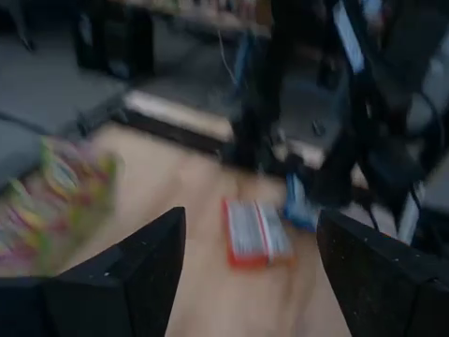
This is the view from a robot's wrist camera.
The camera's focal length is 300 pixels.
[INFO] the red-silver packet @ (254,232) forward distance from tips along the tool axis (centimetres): 37.5
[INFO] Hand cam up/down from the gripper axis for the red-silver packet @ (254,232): down
